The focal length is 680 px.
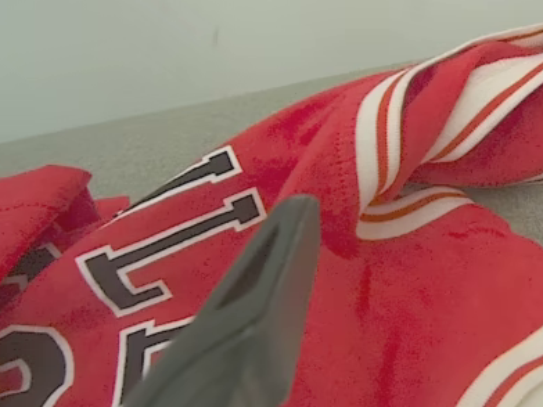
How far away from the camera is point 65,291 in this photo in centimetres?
26.2

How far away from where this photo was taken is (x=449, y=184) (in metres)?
0.266

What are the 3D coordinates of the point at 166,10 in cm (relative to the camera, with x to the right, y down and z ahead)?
(-8.5, -16.8, 63.6)

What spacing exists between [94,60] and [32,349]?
44.6 centimetres

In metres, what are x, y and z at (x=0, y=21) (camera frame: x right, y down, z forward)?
(-0.222, -0.157, 0.664)

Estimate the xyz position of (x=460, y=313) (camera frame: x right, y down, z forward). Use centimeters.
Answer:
(6.1, 3.6, 21.8)

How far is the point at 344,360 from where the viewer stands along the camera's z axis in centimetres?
21.0

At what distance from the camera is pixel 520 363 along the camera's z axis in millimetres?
200

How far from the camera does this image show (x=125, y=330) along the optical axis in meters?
0.261

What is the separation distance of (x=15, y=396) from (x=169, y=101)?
0.449m

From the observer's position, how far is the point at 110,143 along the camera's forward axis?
452 millimetres

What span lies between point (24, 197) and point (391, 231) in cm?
12.9

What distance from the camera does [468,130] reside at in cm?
23.6

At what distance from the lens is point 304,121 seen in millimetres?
251

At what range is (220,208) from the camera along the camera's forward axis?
10.11 inches

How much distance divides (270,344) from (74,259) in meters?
0.181
